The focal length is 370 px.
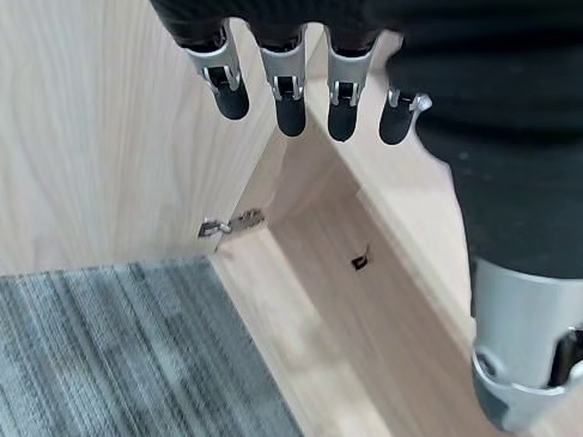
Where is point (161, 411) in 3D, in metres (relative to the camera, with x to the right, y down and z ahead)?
(-0.186, 0.277, 0.551)

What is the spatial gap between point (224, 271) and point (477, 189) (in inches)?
23.73

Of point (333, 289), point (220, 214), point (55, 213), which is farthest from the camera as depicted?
point (333, 289)

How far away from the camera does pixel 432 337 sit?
2.282 ft

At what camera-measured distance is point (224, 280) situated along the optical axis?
64.7 centimetres

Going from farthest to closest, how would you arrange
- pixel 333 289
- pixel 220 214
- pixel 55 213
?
pixel 333 289
pixel 220 214
pixel 55 213

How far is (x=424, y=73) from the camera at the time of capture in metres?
0.06

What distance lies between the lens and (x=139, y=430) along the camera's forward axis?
53.2 centimetres

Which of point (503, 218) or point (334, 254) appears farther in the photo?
point (334, 254)

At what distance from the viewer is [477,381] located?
3.53 inches

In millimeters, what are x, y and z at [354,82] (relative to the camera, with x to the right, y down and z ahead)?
(24, -53, 143)

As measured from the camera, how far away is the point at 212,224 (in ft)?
1.80

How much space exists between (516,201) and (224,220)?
1.687 ft

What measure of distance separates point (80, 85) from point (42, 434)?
45.1 centimetres

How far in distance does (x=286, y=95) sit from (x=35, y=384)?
55.6cm

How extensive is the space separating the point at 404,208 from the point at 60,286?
0.52 metres

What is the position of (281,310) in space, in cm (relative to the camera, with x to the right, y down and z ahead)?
(-1.5, 15.3, 62.0)

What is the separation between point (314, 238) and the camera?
2.299 ft

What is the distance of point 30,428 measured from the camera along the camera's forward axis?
1.611 ft

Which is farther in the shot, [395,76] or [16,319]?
[16,319]

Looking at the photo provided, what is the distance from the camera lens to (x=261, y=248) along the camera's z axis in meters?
0.66

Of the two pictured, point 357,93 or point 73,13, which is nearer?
point 357,93

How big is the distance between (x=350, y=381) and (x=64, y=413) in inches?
15.85
